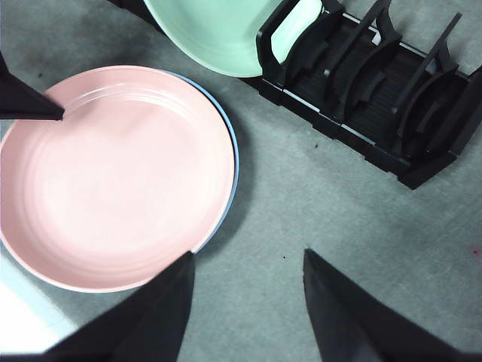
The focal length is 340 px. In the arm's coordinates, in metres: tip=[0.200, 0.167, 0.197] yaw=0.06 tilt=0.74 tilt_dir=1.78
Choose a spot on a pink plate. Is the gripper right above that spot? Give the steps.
Pink plate: at (116, 188)
Going straight down, the gripper lands at: (273, 289)
Gap right in the image ≈ -0.143 m
Gap up in the image ≈ 0.088 m
Image right, in the arm's axes = (cos(yaw), sin(yaw)) = (cos(0.06), sin(0.06)) = (0.998, 0.060)
Image up, in the arm's axes = (-sin(yaw), cos(yaw)) = (-0.060, 0.998)
Move = gap right × image right + gap up × image up = -0.143 × (0.998, 0.060) + 0.088 × (-0.060, 0.998) = (-0.148, 0.079) m
Target = tip + move = (0.200, 0.167) + (-0.148, 0.079) = (0.052, 0.246) m
Length of the move = √((-0.148)² + 0.079²) = 0.168 m
Lined up (within 0.02 m)? 0.168 ≥ 0.02, so no
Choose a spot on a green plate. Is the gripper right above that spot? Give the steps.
Green plate: at (215, 32)
Going straight down, the gripper lands at: (273, 289)
Gap right in the image ≈ -0.043 m
Gap up in the image ≈ 0.212 m
Image right, in the arm's axes = (cos(yaw), sin(yaw)) = (cos(0.06), sin(0.06)) = (0.998, 0.060)
Image up, in the arm's axes = (-sin(yaw), cos(yaw)) = (-0.060, 0.998)
Move = gap right × image right + gap up × image up = -0.043 × (0.998, 0.060) + 0.212 × (-0.060, 0.998) = (-0.056, 0.209) m
Target = tip + move = (0.200, 0.167) + (-0.056, 0.209) = (0.144, 0.376) m
Length of the move = √((-0.056)² + 0.209²) = 0.216 m
Lined up (within 0.02 m)? 0.216 ≥ 0.02, so no
